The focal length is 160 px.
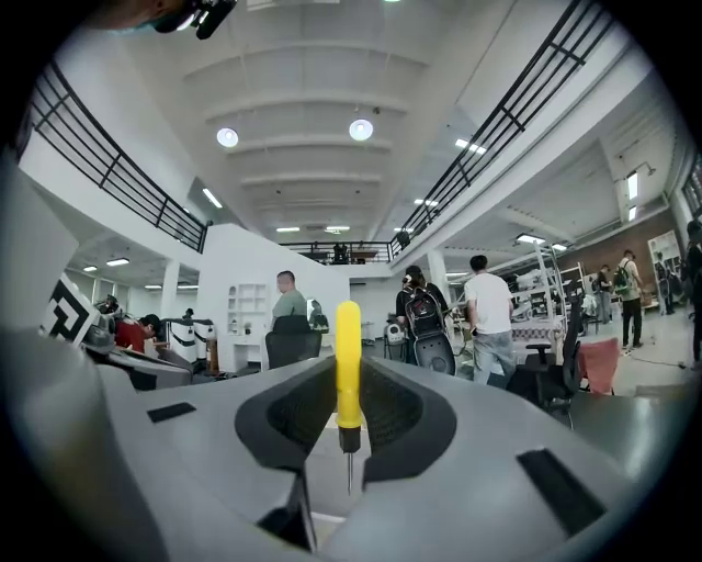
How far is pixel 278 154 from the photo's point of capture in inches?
176.20

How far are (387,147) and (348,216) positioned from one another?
3.824 meters

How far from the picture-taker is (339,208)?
7265 millimetres

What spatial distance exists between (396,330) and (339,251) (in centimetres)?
360.6

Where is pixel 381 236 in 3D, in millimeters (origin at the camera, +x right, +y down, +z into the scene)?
(1625, -2237, 8845)

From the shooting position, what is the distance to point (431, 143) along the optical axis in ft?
10.668

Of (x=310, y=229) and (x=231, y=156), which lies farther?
(x=310, y=229)

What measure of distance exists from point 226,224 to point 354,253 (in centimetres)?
422.2

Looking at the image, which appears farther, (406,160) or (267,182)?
(267,182)

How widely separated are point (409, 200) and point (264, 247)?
5.725 meters

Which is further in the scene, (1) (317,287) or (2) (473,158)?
(1) (317,287)

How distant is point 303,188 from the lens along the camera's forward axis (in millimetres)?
6014

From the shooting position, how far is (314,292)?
3.754 meters

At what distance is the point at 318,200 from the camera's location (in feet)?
22.068

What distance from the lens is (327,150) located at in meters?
4.593

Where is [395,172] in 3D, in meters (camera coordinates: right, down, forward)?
(1.483, -3.530, 4.962)

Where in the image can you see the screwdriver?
[347, 369]

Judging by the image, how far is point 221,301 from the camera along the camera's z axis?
131.38 inches
